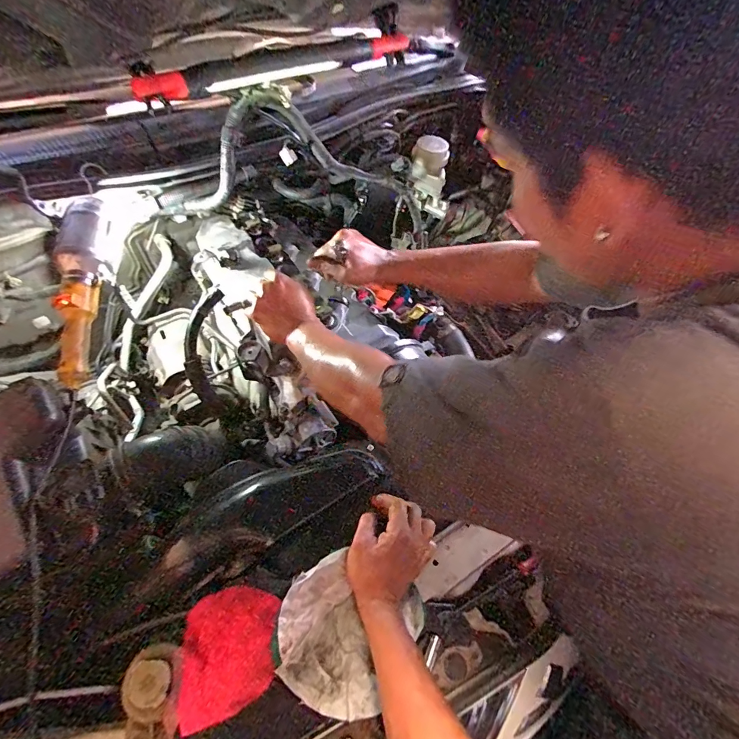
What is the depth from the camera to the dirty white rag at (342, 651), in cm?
47.2
